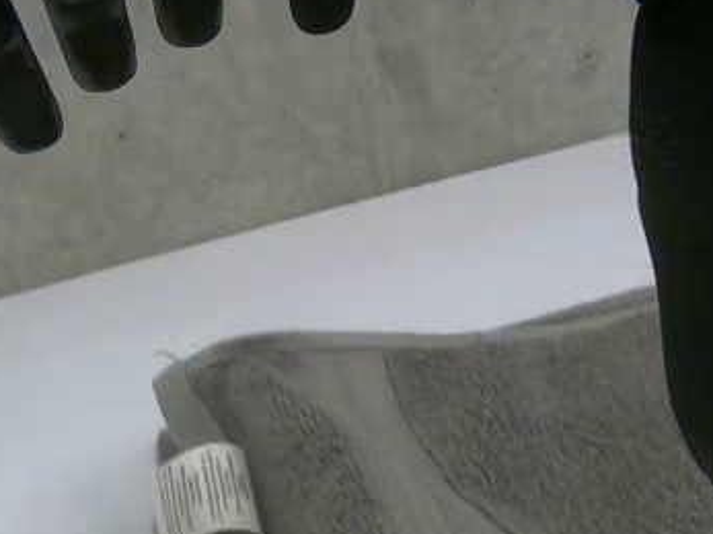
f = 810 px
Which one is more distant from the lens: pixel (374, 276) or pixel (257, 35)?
The farther one is pixel (257, 35).
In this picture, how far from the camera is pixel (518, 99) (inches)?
Estimated at 29.4 inches.
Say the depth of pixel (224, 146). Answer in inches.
26.4 inches.
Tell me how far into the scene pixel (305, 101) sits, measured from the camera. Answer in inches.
Roughly 26.9 inches from the viewpoint.
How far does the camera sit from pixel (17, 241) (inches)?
Estimated at 25.0 inches.
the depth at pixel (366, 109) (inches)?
The depth is 27.7 inches.
